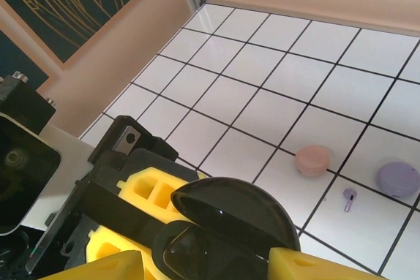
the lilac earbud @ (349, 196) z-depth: 39.7 centimetres.
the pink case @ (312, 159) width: 5.1 centimetres.
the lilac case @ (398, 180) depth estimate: 37.7 centimetres.
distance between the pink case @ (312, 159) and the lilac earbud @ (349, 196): 7.2 centimetres.
